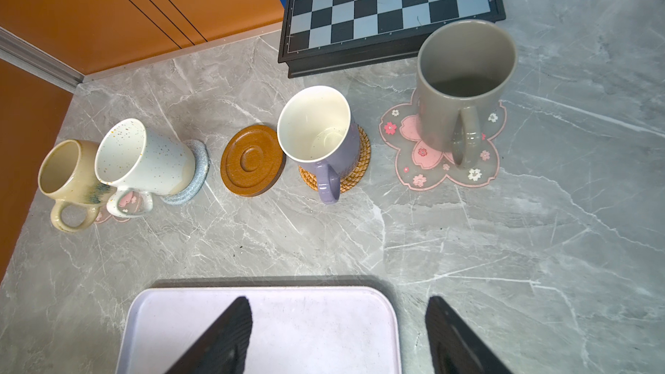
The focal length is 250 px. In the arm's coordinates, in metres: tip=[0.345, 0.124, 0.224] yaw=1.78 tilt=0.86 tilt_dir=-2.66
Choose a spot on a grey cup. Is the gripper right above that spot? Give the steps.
Grey cup: pixel (468, 55)
Spot straight below the gripper: (388, 278)
Offset right in the image: about 0.105 m
Offset up in the image: about 0.204 m
Image right, in the arm's axes = (cos(yaw), sin(yaw)) = (cos(1.78), sin(1.78)) = (-0.208, 0.978)
Image up, in the arm's axes = (-sin(yaw), cos(yaw)) = (-0.978, -0.208)
Move = offset right * image right + offset up * image up = 0.105 * (-0.208, 0.978) + 0.204 * (-0.978, -0.208) = (-0.221, 0.060) m
New position = tip + move = (0.345, 0.124) + (-0.221, 0.060) = (0.124, 0.184) m
Distance to move = sqrt((-0.221)^2 + 0.060^2) = 0.229 m
Lined up (within 0.02 m)? 0.229 >= 0.02, so no
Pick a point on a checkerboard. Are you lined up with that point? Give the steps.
Checkerboard: pixel (386, 0)
Spot straight below the gripper: (388, 278)
Offset right in the image: about 0.027 m
Offset up in the image: about 0.360 m
Image right, in the arm's axes = (cos(yaw), sin(yaw)) = (cos(1.78), sin(1.78)) = (-0.208, 0.978)
Image up, in the arm's axes = (-sin(yaw), cos(yaw)) = (-0.978, -0.208)
Move = offset right * image right + offset up * image up = 0.027 * (-0.208, 0.978) + 0.360 * (-0.978, -0.208) = (-0.358, -0.048) m
New position = tip + move = (0.345, 0.124) + (-0.358, -0.048) = (-0.013, 0.076) m
Distance to move = sqrt((-0.358)^2 + (-0.048)^2) = 0.361 m
Lined up (within 0.02 m)? 0.361 >= 0.02, so no
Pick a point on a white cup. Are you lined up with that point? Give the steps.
White cup: pixel (143, 162)
Spot straight below the gripper: (388, 278)
Offset right in the image: about -0.298 m
Offset up in the image: about 0.133 m
Image right, in the arm's axes = (cos(yaw), sin(yaw)) = (cos(1.78), sin(1.78)) = (-0.208, 0.978)
Image up, in the arm's axes = (-sin(yaw), cos(yaw)) = (-0.978, -0.208)
Move = offset right * image right + offset up * image up = -0.298 * (-0.208, 0.978) + 0.133 * (-0.978, -0.208) = (-0.068, -0.319) m
New position = tip + move = (0.345, 0.124) + (-0.068, -0.319) = (0.277, -0.195) m
Distance to move = sqrt((-0.068)^2 + (-0.319)^2) = 0.326 m
Lined up (within 0.02 m)? 0.326 >= 0.02, so no
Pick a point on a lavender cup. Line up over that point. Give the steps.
Lavender cup: pixel (318, 129)
Spot straight below the gripper: (388, 278)
Offset right in the image: about -0.079 m
Offset up in the image: about 0.178 m
Image right, in the arm's axes = (cos(yaw), sin(yaw)) = (cos(1.78), sin(1.78)) = (-0.208, 0.978)
Image up, in the arm's axes = (-sin(yaw), cos(yaw)) = (-0.978, -0.208)
Move = offset right * image right + offset up * image up = -0.079 * (-0.208, 0.978) + 0.178 * (-0.978, -0.208) = (-0.158, -0.114) m
New position = tip + move = (0.345, 0.124) + (-0.158, -0.114) = (0.187, 0.010) m
Distance to move = sqrt((-0.158)^2 + (-0.114)^2) = 0.195 m
Lined up to begin with (within 0.02 m)? 0.195 >= 0.02, so no
